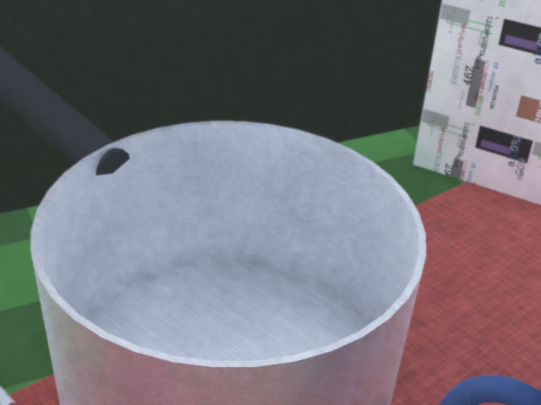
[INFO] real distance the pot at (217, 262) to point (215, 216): 0.03 m
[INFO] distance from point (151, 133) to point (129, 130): 0.51 m
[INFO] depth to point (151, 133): 0.43 m
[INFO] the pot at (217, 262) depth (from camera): 0.49 m
